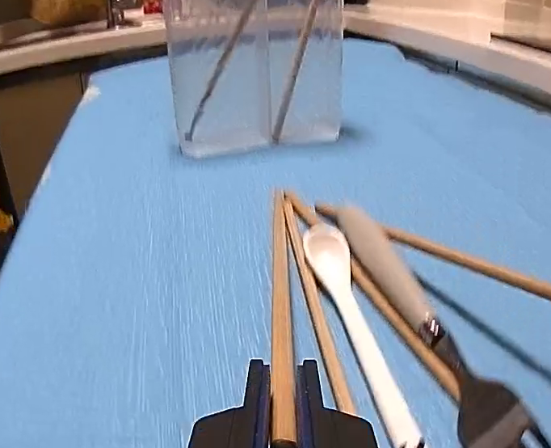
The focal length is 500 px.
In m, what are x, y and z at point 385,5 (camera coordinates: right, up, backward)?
(0.309, 0.624, -1.294)

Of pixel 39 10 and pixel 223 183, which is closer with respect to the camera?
pixel 223 183

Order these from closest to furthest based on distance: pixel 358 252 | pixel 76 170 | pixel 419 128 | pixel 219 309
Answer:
pixel 219 309
pixel 358 252
pixel 76 170
pixel 419 128

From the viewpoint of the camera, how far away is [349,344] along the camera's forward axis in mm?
201

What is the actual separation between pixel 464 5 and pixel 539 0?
0.708 ft

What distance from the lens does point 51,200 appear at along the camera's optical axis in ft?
1.13

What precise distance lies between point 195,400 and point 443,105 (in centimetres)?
45.7

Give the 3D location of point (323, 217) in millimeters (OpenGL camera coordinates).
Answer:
(29, 4, -300)

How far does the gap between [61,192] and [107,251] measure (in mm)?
111

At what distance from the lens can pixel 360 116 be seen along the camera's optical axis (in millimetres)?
485

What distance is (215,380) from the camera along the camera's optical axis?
0.611 ft

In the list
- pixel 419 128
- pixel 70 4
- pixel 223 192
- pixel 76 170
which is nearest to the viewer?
pixel 223 192

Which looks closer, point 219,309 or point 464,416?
point 464,416

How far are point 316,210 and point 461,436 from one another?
7.00 inches

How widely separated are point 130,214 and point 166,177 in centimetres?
6.2

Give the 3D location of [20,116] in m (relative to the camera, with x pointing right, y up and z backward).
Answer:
(-0.551, 0.237, -0.961)

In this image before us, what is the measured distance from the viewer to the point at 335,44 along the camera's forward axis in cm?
40.3

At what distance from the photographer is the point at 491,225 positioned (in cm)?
28.6

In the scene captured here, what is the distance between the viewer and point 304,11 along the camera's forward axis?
382 millimetres

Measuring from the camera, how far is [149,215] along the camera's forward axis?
313mm

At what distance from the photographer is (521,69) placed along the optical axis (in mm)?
574

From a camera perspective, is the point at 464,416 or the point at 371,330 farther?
the point at 371,330

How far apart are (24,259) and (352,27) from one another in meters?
0.95
